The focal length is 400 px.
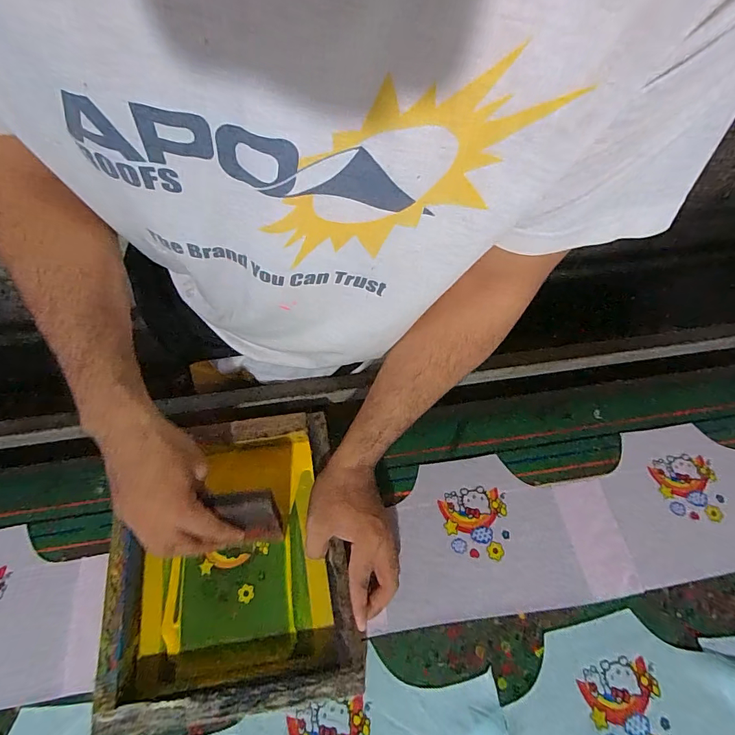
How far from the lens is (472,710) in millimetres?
403

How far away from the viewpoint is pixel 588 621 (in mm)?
445

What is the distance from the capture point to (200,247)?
295 millimetres

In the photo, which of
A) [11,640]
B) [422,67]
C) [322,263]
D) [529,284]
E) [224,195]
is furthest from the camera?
[11,640]

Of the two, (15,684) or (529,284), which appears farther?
(15,684)

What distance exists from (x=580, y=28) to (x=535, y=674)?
522 millimetres

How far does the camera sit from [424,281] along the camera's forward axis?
0.30m

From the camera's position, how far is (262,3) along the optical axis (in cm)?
14.6

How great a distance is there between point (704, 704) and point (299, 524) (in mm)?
435

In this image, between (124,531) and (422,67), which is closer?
(422,67)

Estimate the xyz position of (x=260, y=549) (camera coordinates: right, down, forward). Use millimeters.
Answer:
(-124, 207, 457)

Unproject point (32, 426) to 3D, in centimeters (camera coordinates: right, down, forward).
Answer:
(-42.9, 7.4, 48.9)

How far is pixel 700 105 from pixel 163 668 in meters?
0.60

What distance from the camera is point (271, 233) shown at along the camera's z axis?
0.26 metres

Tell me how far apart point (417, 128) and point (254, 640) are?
47.8 cm

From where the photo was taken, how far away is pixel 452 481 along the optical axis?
50.5cm

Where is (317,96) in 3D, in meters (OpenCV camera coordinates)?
(-0.024, -0.127, 0.182)

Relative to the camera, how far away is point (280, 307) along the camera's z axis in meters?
0.34

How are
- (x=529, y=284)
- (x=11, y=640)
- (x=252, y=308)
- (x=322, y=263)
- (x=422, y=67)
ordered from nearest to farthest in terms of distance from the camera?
(x=422, y=67) < (x=322, y=263) < (x=529, y=284) < (x=252, y=308) < (x=11, y=640)

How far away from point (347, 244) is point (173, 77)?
134 millimetres

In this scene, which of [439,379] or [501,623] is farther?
[501,623]

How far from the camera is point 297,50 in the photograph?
162 mm

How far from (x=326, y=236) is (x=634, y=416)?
51.6cm
